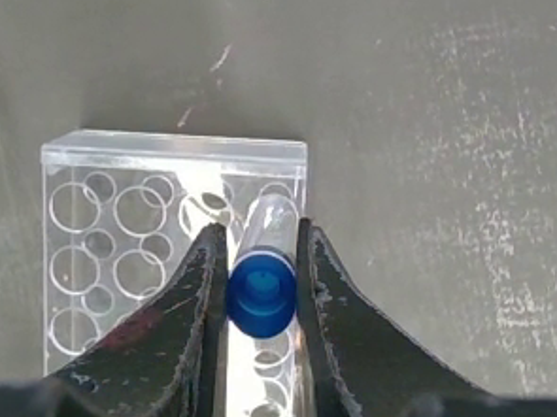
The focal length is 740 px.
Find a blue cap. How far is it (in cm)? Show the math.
Position in the image: (259, 304)
Endpoints: (261, 248), (261, 338)
Span in pixels = 338 - 248 = 90 px
True span ≈ 1.6 cm
Depth = focal length * true span / span in pixels = 740 * 1.6 / 90 = 13.2 cm
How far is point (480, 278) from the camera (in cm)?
24.7
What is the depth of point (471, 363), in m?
0.252
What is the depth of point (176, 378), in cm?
7.7
